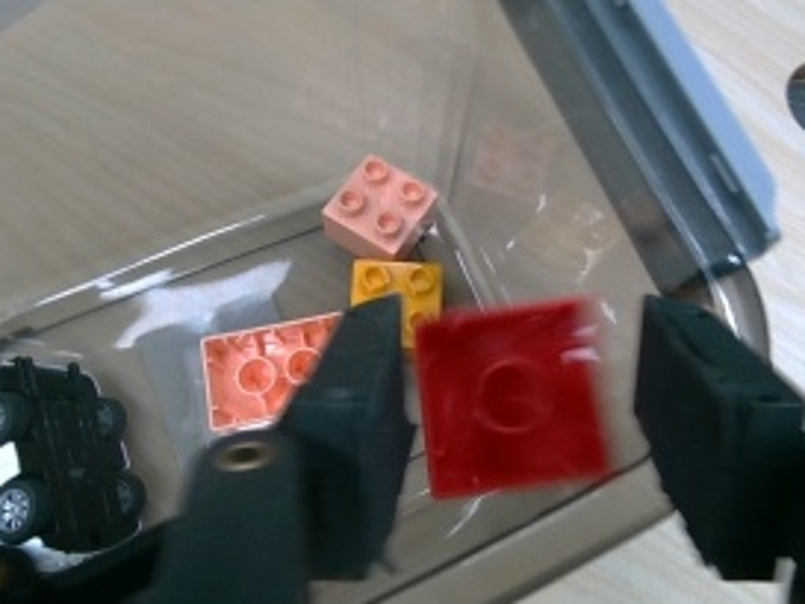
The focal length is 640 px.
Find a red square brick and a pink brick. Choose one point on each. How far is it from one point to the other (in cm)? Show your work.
Red square brick: pixel (508, 399), depth ≈ 9.7 cm
Pink brick: pixel (378, 207), depth ≈ 23.8 cm
Offset in the image plane ≈ 6.3 cm
Depth offset = 23.8 - 9.7 = 14.1 cm
Total distance = √(offset in the image plane² + depth offset²) = √(6.3² + 14.1²) = 15.4 cm
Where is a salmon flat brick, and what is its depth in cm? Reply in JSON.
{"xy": [258, 372], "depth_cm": 21.3}
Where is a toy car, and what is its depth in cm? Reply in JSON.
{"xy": [33, 452], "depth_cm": 18.4}
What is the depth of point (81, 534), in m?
0.184
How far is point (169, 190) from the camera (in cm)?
25.7
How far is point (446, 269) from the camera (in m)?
0.255
